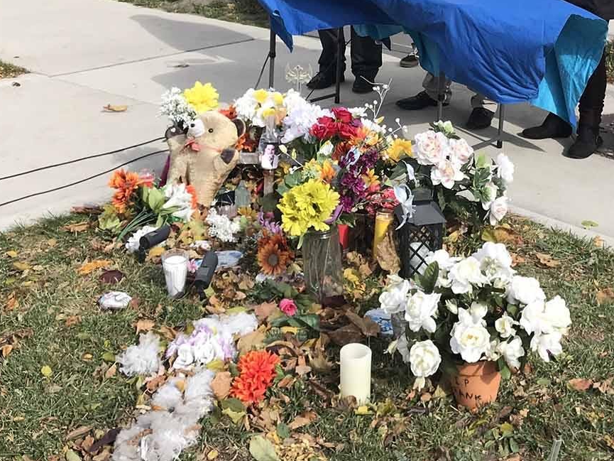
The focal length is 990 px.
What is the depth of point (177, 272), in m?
3.617
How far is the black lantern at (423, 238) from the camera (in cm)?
378.3
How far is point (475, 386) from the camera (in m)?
3.018
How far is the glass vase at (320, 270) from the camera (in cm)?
364.1
